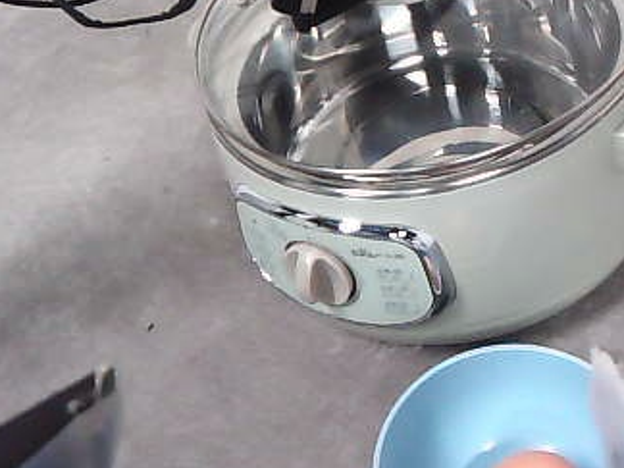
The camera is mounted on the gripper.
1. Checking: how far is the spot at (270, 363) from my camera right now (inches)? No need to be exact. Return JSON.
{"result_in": 20}
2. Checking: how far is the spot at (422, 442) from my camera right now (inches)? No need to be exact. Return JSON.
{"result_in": 16}
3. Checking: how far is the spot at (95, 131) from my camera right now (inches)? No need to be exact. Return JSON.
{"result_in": 28}
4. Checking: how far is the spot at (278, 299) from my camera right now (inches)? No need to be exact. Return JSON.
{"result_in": 21}
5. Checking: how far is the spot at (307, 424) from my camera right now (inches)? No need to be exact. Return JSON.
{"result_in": 18}
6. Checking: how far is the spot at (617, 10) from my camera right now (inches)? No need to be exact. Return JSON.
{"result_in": 17}
